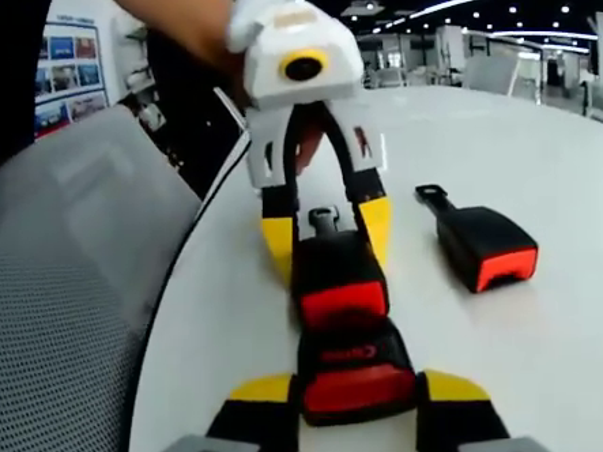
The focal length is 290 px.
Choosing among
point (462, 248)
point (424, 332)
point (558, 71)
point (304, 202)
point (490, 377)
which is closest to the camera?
point (490, 377)

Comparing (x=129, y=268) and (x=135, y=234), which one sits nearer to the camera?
(x=129, y=268)

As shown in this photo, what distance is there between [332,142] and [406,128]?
1.324ft

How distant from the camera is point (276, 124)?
19.5cm

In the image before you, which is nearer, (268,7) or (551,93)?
(268,7)

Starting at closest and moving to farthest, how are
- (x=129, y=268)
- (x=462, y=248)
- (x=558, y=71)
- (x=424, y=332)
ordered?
(x=424, y=332) < (x=462, y=248) < (x=129, y=268) < (x=558, y=71)

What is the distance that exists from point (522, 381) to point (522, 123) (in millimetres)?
674

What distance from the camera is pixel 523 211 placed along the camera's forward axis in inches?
8.24

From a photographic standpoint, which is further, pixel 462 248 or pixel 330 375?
pixel 462 248

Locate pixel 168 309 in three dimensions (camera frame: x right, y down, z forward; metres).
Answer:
(-0.107, 0.062, 0.202)

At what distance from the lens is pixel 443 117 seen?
0.600 metres

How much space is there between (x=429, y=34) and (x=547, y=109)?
572.8 centimetres

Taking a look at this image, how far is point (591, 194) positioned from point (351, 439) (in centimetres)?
36.7

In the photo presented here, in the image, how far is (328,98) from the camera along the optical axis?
186 mm

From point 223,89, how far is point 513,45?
254.26 inches

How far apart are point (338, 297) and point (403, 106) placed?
831 millimetres

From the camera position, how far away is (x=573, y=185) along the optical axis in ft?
0.757

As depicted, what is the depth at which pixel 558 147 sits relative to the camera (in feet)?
1.143

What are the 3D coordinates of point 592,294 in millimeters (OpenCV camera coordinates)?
(189, 42, 110)

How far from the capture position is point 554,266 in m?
0.144

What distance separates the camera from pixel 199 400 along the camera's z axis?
128mm

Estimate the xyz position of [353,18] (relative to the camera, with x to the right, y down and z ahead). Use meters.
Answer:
(0.875, -4.467, 4.883)

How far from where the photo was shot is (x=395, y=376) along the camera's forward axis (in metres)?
0.096
